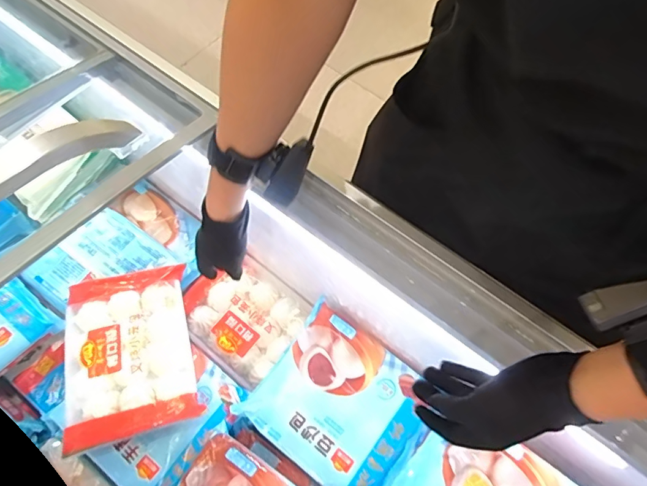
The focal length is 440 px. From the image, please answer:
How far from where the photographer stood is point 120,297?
2.170ft

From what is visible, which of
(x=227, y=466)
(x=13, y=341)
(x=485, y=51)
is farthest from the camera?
(x=13, y=341)

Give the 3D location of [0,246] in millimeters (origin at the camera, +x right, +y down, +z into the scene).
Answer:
(-542, 6, 740)

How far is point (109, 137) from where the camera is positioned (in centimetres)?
46.7

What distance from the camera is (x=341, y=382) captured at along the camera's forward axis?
61.9 cm

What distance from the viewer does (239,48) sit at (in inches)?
13.63

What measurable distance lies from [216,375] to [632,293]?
526 millimetres

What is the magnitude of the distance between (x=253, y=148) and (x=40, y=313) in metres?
0.491

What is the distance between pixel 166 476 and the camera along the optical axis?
1.908 ft

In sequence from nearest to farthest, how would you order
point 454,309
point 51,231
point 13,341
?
point 51,231, point 454,309, point 13,341

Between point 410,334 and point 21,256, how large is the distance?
458 mm

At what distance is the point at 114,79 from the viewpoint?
60.1 centimetres

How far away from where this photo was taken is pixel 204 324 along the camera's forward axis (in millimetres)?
736

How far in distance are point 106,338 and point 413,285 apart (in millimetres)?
438

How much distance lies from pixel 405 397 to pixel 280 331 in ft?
0.777

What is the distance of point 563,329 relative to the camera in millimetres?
438

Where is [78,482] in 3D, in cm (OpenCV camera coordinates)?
(-35.7, 34.9, 64.3)

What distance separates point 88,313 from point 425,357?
493 mm

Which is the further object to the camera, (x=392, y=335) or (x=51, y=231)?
(x=392, y=335)

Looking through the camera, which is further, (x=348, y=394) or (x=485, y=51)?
(x=348, y=394)

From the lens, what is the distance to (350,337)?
636mm

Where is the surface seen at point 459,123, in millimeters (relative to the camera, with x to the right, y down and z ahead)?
(130, -114, 422)
